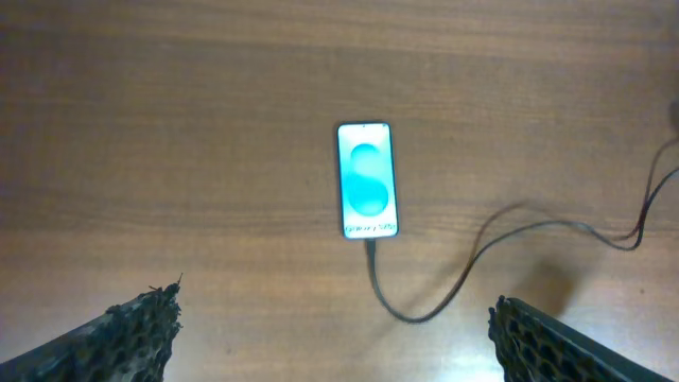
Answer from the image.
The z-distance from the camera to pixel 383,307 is 18 in.
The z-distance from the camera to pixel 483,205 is 20 in.
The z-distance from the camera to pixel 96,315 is 17 in.
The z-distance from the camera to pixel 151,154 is 18 in.
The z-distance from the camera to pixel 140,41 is 19 in.
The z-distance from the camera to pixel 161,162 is 18 in.
